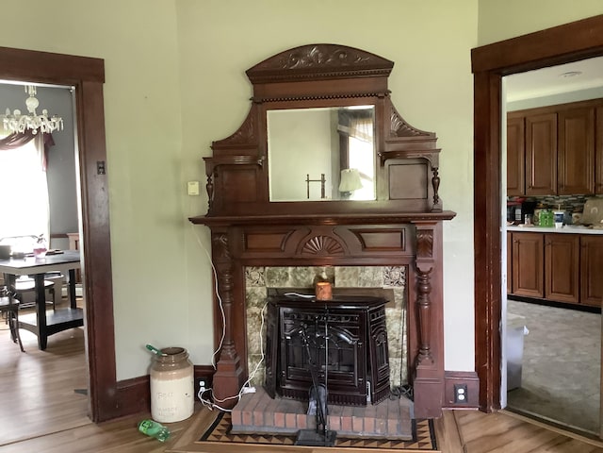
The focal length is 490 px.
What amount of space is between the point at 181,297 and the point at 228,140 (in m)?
1.05

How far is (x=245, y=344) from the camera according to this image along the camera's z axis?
123 inches

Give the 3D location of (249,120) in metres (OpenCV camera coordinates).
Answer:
(-0.32, -0.64, 2.98)

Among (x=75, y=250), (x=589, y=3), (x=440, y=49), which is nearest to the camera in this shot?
(x=589, y=3)

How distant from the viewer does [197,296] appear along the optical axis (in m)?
3.18

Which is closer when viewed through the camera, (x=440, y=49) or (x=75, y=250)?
(x=440, y=49)

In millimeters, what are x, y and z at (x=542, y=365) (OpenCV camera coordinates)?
(1840, 1062, 3764)

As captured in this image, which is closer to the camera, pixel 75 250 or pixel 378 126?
pixel 378 126

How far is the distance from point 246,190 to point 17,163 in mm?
4617

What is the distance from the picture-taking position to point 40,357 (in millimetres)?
4219

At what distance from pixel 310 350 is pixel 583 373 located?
2.16 m

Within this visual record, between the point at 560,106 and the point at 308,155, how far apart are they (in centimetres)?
396

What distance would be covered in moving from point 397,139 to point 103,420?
2.41m

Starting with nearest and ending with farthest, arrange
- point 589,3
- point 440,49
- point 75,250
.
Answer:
point 589,3, point 440,49, point 75,250

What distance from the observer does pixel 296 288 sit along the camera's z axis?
306 cm

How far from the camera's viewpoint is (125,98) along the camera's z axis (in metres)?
2.97

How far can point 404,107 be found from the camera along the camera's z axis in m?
2.91

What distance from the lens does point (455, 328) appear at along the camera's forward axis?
9.72ft

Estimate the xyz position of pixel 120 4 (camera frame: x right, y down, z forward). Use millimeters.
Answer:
(-1080, -1322, 2934)

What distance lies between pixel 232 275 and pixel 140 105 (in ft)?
3.87

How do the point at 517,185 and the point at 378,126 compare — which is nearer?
the point at 378,126

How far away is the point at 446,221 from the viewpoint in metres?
2.92

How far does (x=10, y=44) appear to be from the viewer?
264 cm
